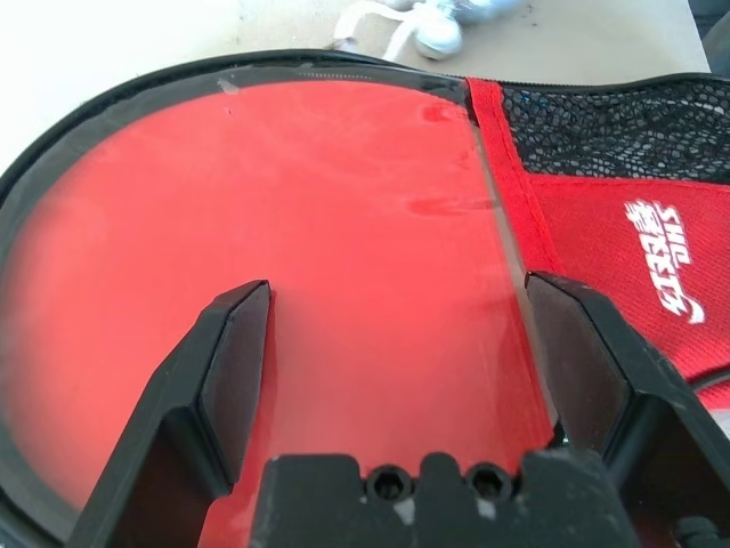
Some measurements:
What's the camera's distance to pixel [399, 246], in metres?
approximately 0.142 m
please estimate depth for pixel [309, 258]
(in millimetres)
approximately 138 mm
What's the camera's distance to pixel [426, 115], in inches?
approximately 6.6 in
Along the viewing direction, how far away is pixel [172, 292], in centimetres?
approximately 13.0 cm
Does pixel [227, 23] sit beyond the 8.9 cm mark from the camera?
yes
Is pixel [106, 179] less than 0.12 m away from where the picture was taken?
no
